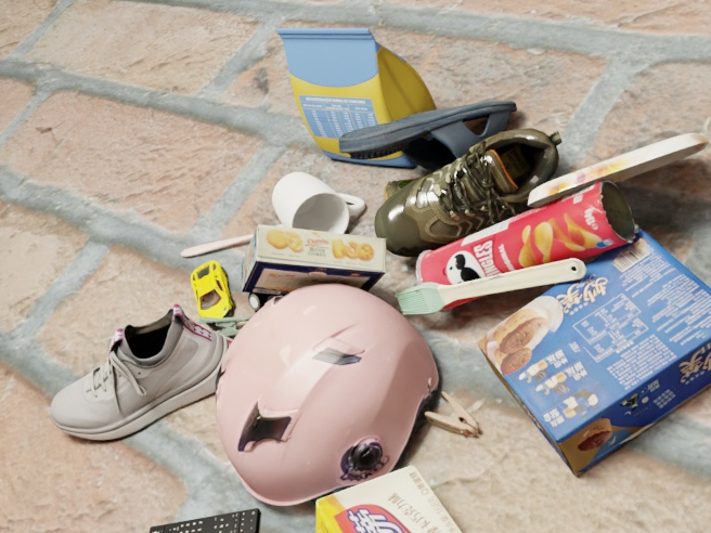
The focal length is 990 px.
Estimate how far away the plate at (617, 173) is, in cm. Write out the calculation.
Edge pixels: (526, 203), (707, 139)
Actual span across the line of sight ≈ 20.3 cm
Span in the image = √((707 - 526)² + (203 - 139)²) = 192 px
Distance from the camera = focal length × actual span / span in the image = 990 × 20.3 / 192 = 104.7 cm
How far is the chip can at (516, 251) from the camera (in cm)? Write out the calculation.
Edge pixels: (400, 304), (631, 213)
Actual span across the line of sight ≈ 26.1 cm
Span in the image = √((631 - 400)² + (304 - 213)²) = 248 px
Distance from the camera = focal length × actual span / span in the image = 990 × 26.1 / 248 = 104.2 cm
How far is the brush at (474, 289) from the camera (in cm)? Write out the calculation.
Edge pixels: (399, 303), (586, 266)
Actual span across the line of sight ≈ 19.9 cm
Span in the image = √((586 - 399)² + (303 - 266)²) = 191 px
Distance from the camera = focal length × actual span / span in the image = 990 × 19.9 / 191 = 103.1 cm
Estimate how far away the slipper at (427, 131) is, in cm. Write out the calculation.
Edge pixels: (339, 147), (516, 108)
Actual span across the line of sight ≈ 22.5 cm
Span in the image = √((516 - 339)² + (147 - 108)²) = 181 px
Distance from the camera = focal length × actual span / span in the image = 990 × 22.5 / 181 = 123.1 cm
